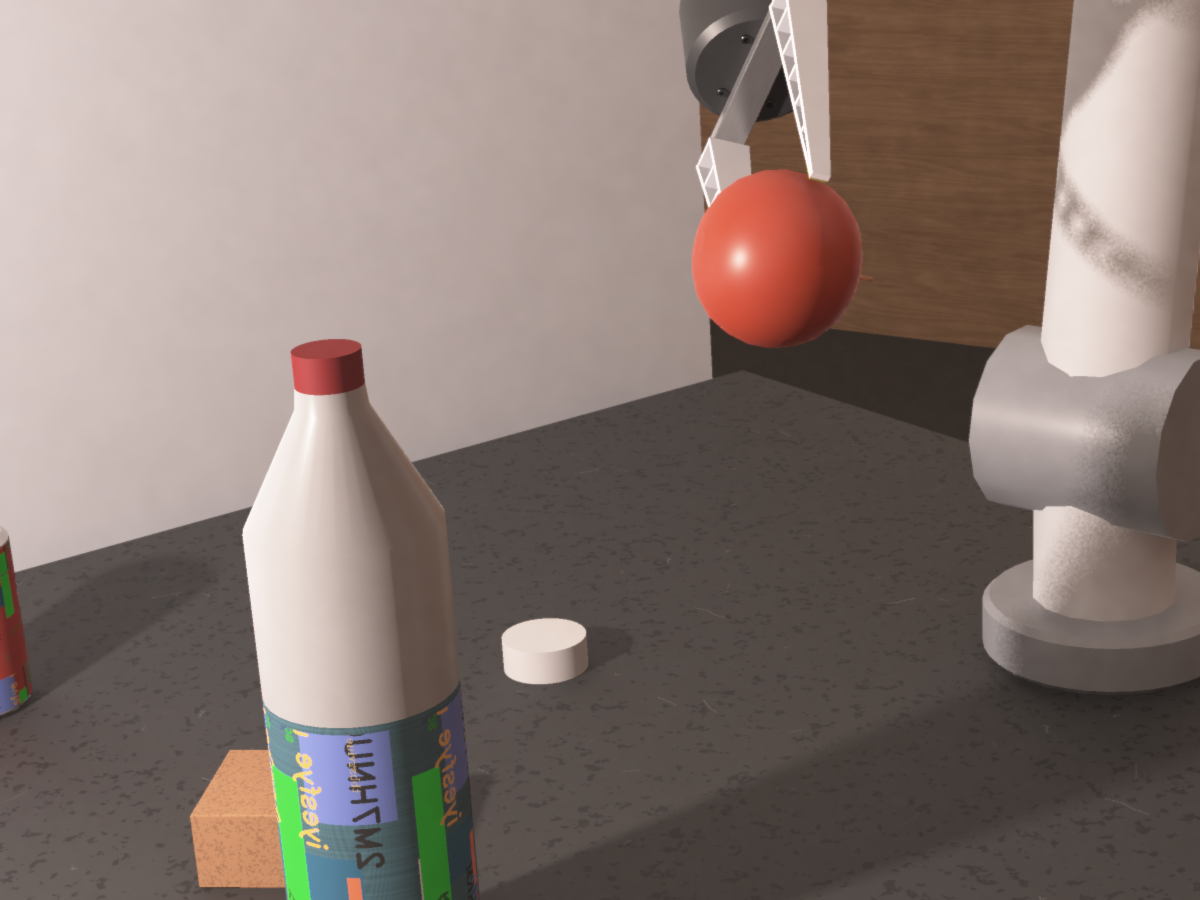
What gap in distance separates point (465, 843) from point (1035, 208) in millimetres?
3892

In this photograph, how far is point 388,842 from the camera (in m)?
0.97

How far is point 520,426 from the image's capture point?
6.201ft

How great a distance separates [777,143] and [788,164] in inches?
2.10

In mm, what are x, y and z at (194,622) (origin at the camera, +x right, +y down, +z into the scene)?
(-269, 114, 1479)

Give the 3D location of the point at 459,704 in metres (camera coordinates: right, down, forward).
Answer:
(-0.062, 0.113, 0.991)

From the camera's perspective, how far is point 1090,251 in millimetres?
1258

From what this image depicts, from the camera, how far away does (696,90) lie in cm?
112.4

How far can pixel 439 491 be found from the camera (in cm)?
169.3

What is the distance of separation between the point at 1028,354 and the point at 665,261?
0.68m

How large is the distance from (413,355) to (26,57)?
1.321ft

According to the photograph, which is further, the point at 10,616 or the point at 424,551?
the point at 10,616

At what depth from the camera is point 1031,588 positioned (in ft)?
4.45

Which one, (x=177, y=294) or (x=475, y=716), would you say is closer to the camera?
(x=475, y=716)

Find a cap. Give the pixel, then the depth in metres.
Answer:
(545,651), 1.347 metres

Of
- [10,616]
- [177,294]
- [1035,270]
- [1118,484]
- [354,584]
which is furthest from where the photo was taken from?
[1035,270]

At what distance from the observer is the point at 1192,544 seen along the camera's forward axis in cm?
150.0

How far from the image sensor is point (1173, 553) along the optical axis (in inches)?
51.63
